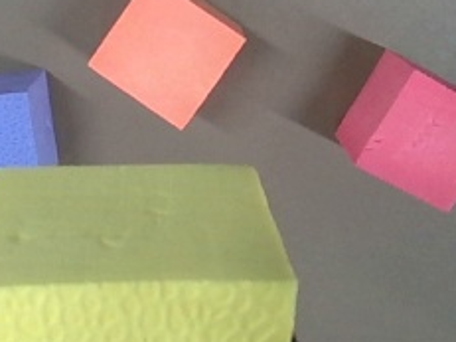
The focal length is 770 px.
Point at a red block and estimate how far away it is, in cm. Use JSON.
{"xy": [411, 129], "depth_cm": 41.1}
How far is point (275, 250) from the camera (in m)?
0.132
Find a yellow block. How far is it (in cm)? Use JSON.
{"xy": [113, 305], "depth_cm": 12.2}
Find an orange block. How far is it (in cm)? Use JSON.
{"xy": [170, 48], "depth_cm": 40.4}
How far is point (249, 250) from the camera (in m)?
0.132
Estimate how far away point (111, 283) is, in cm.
12.1
